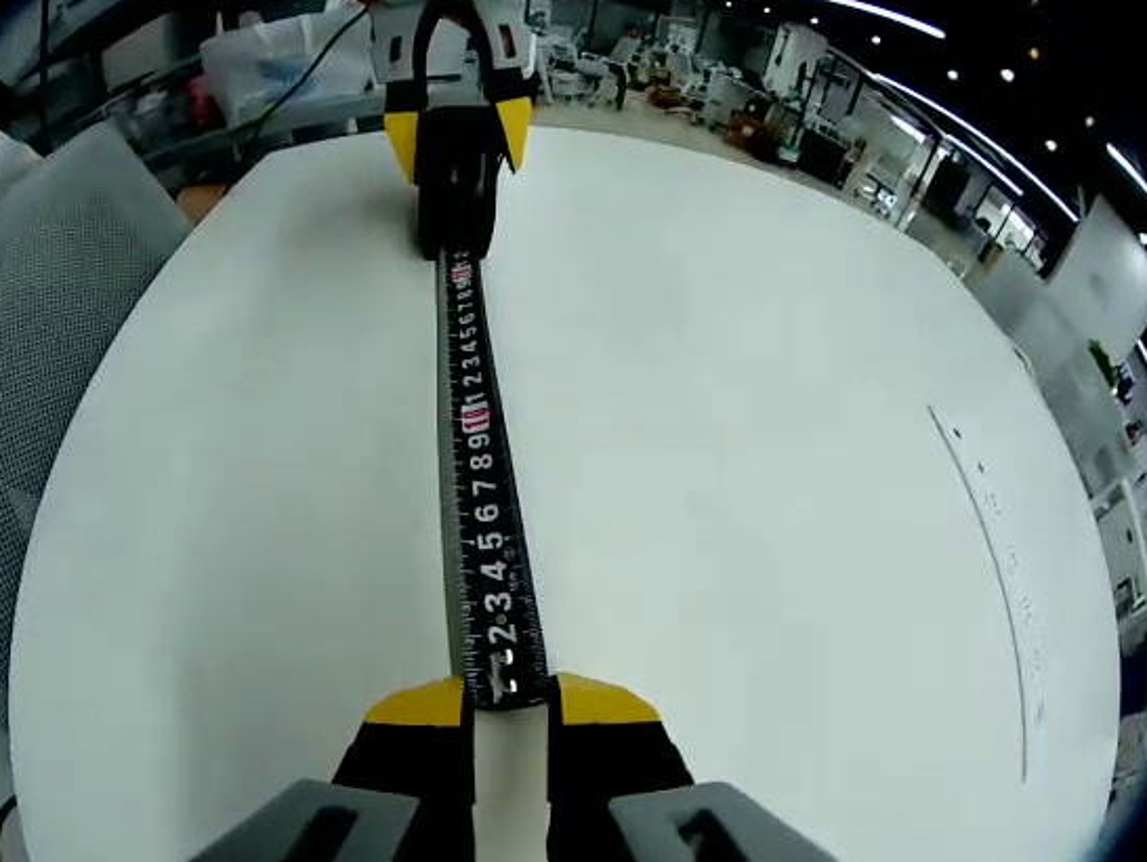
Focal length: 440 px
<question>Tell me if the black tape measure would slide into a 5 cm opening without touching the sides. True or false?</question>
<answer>true</answer>
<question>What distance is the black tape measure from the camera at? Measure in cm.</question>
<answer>14.1</answer>
